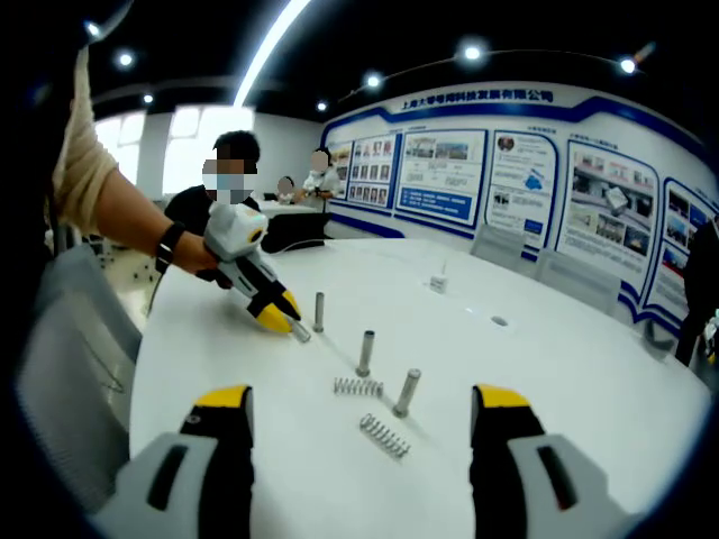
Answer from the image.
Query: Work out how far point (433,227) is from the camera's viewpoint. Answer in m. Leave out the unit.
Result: 2.546
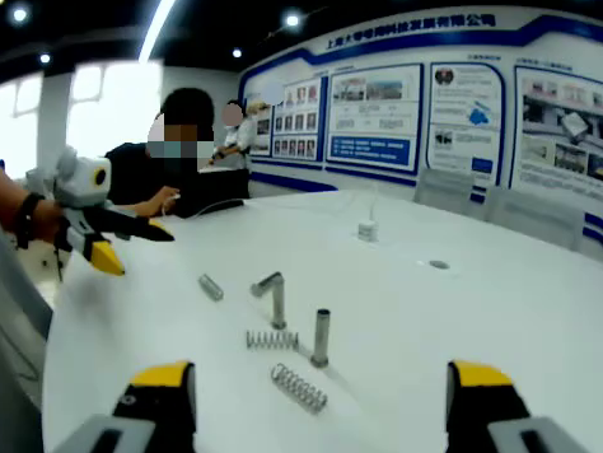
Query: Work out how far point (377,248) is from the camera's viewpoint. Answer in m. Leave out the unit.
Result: 0.515
